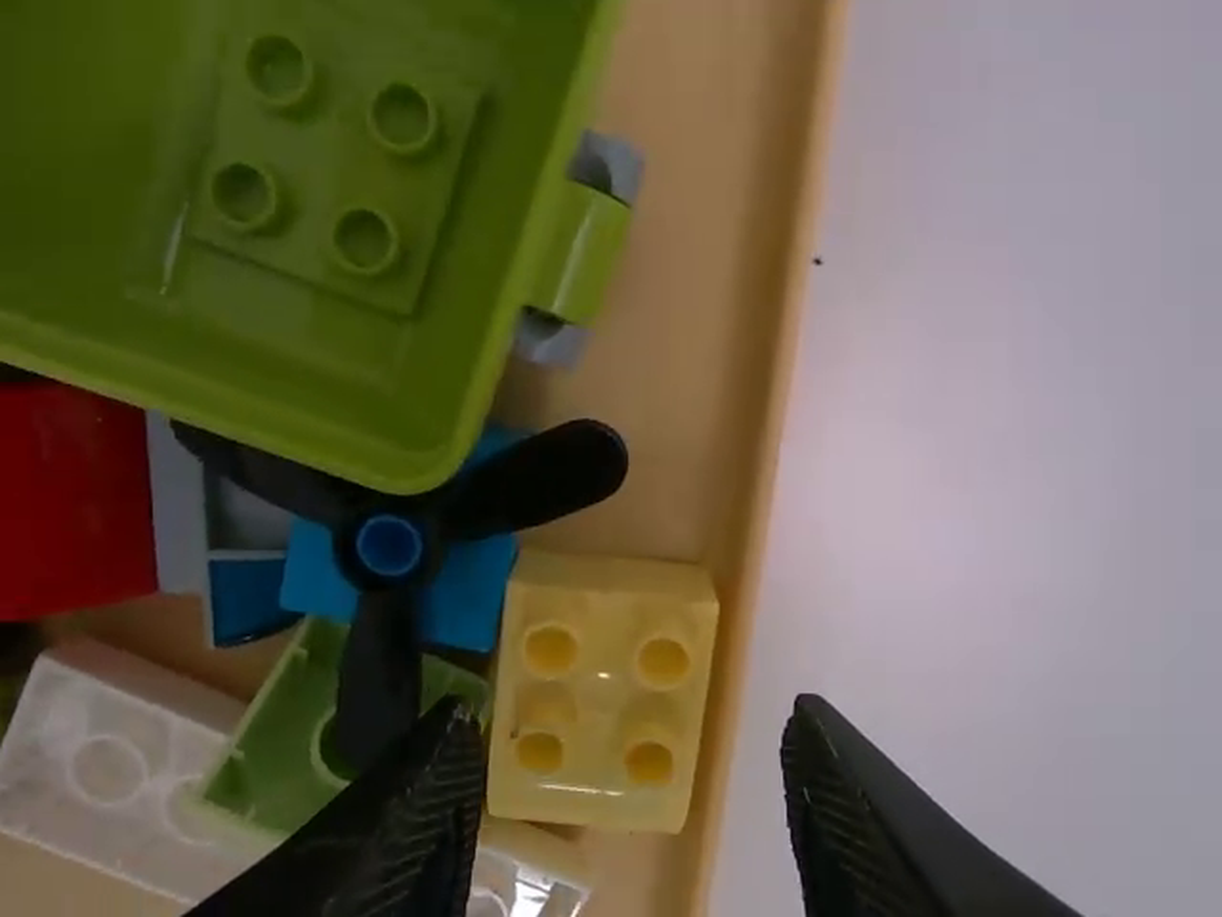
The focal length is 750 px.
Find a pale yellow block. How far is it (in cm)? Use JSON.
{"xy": [608, 694], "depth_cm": 11.4}
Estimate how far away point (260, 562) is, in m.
0.113
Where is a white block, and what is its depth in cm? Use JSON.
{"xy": [96, 767], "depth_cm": 11.9}
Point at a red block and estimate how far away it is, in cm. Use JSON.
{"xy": [75, 501], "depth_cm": 10.3}
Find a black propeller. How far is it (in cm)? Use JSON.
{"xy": [526, 484], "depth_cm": 9.9}
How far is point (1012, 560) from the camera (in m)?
0.133
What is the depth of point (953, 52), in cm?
11.7
